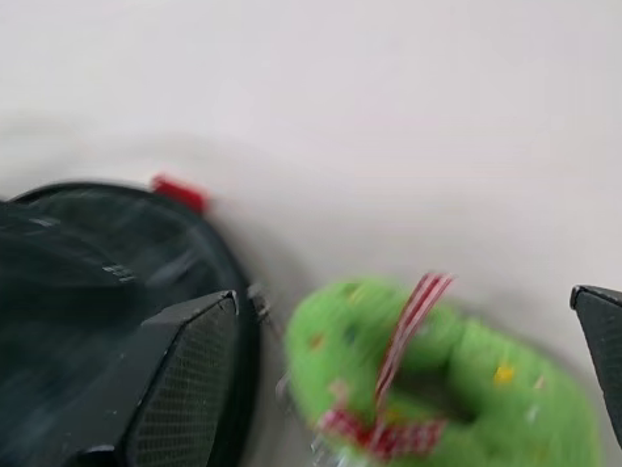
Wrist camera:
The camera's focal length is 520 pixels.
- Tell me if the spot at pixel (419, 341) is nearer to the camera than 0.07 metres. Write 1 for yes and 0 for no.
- 0
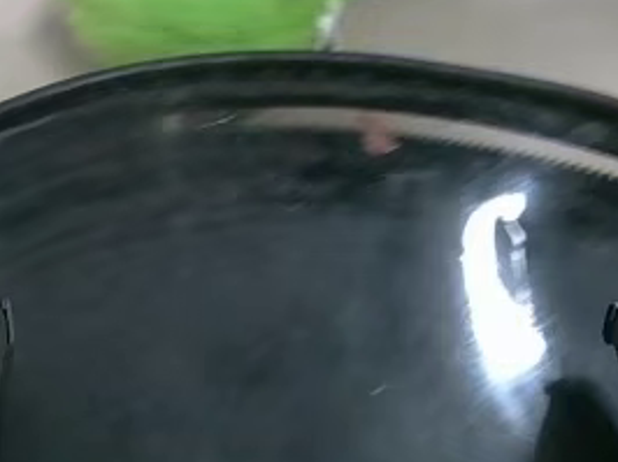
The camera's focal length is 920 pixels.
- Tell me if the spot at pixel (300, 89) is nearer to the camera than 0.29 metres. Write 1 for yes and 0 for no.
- 1
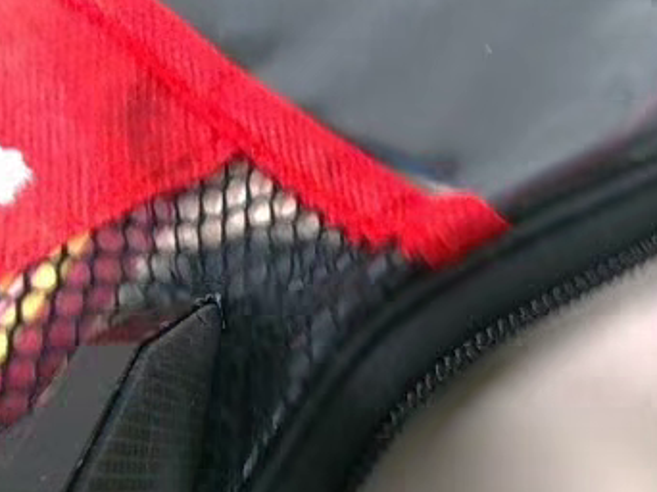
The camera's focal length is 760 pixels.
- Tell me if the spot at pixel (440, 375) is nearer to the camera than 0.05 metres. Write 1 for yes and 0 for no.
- 0
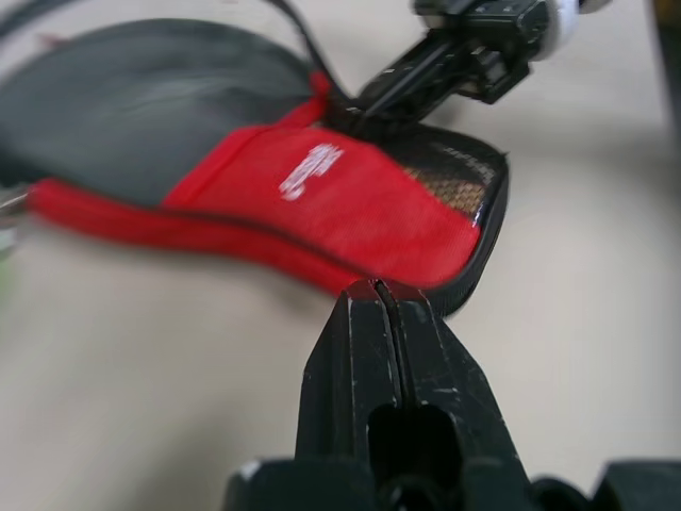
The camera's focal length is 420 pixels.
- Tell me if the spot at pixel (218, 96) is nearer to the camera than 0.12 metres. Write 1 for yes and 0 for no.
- 0
